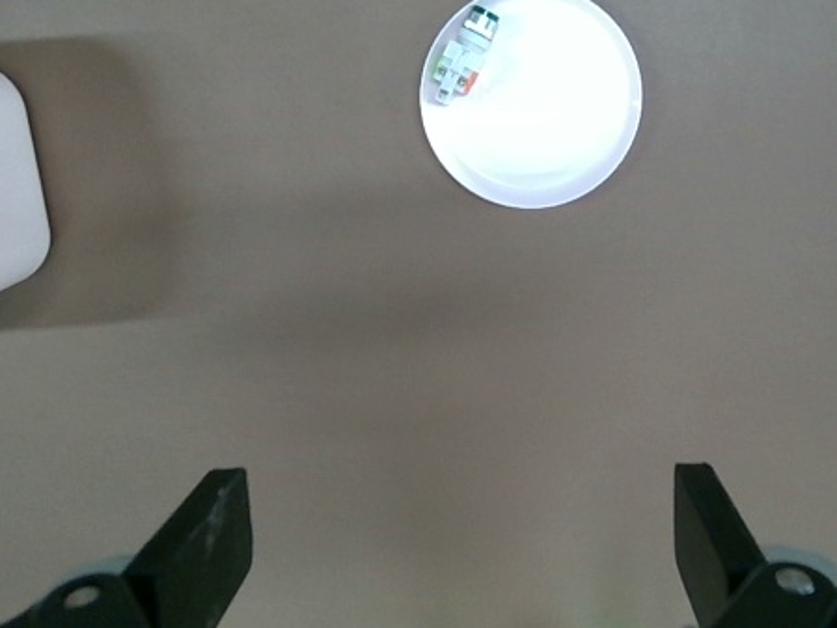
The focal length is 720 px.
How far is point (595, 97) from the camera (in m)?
0.608
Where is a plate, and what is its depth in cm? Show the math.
Pixel: (545, 125)
Edge pixels: (420, 96), (640, 96)
Apparent size = 640 - 420 = 220 px
Physical size ~ 18.4 cm
Distance from the camera = focal length * physical size / apparent size = 720 * 18.4 / 220 = 60.2 cm
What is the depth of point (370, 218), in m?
0.641
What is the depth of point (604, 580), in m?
0.693
